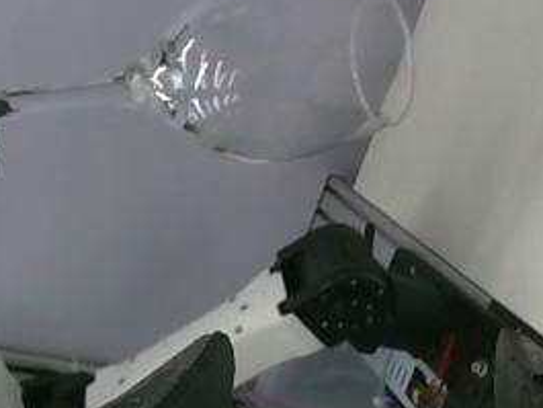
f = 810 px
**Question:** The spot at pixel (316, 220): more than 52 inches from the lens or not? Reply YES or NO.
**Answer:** NO.

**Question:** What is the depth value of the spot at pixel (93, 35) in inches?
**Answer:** Around 33 inches.

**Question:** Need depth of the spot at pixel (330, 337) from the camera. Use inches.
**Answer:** Around 24 inches.

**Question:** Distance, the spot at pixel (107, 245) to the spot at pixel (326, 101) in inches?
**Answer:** Around 25 inches.

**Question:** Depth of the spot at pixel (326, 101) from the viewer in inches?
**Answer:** Around 13 inches.

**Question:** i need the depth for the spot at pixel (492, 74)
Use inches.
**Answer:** Around 28 inches.

